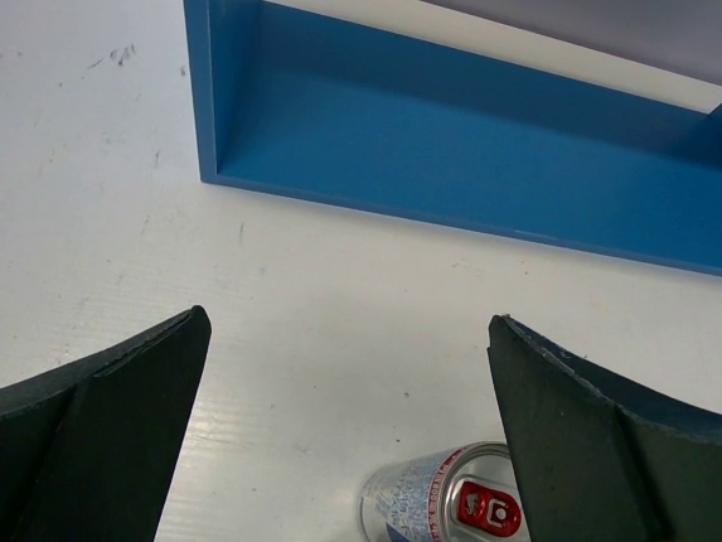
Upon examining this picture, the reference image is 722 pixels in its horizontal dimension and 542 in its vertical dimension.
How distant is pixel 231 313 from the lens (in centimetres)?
32.7

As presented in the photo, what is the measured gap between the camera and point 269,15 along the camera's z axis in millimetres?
437

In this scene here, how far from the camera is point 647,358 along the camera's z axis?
0.386 meters

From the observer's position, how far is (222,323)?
1.058ft

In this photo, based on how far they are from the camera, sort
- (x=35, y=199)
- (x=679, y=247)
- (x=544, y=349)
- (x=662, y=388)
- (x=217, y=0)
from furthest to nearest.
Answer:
(x=679, y=247) > (x=662, y=388) > (x=35, y=199) > (x=217, y=0) > (x=544, y=349)

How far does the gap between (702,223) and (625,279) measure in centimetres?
11.2

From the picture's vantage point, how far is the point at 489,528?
17.9 centimetres

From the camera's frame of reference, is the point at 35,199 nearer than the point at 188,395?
No

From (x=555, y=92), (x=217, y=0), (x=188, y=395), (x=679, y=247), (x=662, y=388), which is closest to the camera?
(x=188, y=395)

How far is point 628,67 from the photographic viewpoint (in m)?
0.538

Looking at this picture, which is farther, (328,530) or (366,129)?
(366,129)

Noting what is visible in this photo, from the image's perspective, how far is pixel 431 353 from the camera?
34.7cm

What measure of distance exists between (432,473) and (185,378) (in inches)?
4.27

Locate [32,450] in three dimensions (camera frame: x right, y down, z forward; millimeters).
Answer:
(-49, 27, 73)

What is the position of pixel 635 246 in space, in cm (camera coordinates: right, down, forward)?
(23.8, -2.1, 42.2)

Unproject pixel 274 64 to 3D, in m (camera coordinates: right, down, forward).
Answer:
(-0.073, -0.174, 0.414)

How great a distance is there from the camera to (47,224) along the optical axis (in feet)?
1.058

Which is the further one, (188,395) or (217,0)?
(217,0)

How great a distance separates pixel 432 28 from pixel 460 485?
445mm

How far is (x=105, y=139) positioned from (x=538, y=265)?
347mm

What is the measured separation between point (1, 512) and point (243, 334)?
25.6 cm

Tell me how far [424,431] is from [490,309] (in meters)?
0.107

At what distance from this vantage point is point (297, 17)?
0.446 meters
